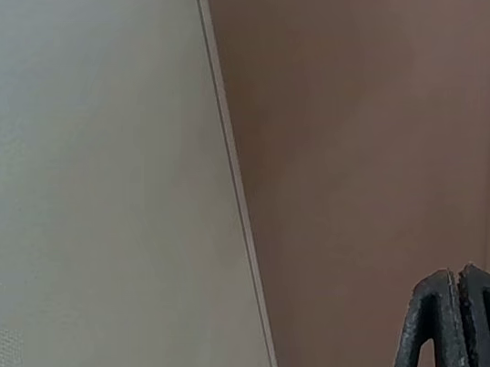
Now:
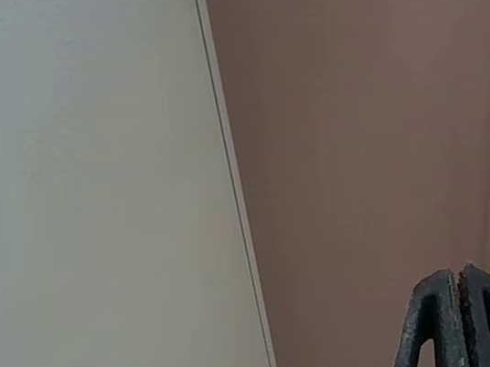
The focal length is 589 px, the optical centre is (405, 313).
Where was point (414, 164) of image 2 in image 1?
[415, 163]
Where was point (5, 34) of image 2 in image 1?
[7, 29]
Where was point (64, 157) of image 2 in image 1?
[65, 154]
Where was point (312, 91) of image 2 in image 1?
[313, 90]
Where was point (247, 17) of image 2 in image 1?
[248, 16]
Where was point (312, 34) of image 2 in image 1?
[313, 32]
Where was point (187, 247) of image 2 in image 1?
[187, 245]
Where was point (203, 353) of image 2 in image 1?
[204, 352]
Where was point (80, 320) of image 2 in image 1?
[81, 318]
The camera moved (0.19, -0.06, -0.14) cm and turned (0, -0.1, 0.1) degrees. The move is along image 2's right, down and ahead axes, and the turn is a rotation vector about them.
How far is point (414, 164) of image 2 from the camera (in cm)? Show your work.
In image 1: (415, 163)
Lens distortion: small
With the camera's turn undone = (415, 163) rotated by (0, 0.1, -0.1) degrees = (416, 163)
Parallax in x = 416 - 414 = 2 px, too small to triangulate
Depth ≈ 62.6 cm
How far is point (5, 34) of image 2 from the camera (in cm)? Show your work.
In image 1: (7, 29)
Lens distortion: too large to triangulate
Depth ≈ 21.4 cm
